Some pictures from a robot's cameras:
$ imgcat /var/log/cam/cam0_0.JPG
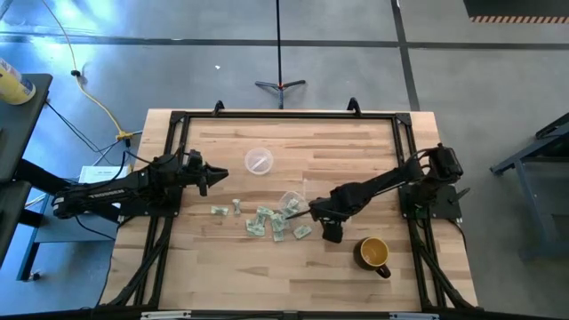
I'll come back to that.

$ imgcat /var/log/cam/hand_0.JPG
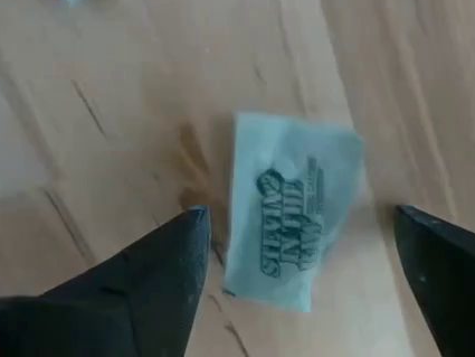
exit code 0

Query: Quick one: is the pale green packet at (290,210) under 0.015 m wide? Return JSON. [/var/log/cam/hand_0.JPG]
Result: {"estimate": false}
